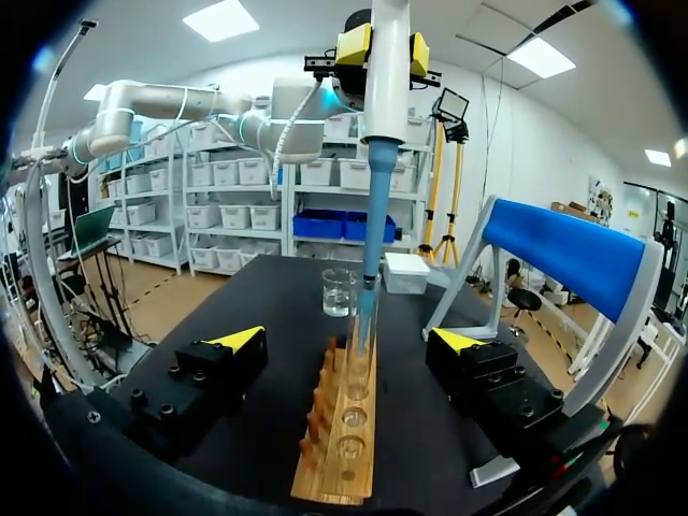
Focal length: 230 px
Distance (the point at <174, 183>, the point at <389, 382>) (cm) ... 290
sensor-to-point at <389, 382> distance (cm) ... 29
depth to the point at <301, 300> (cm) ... 50
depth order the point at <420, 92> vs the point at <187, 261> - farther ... point at <187, 261>
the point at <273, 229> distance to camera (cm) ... 199
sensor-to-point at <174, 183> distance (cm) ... 201
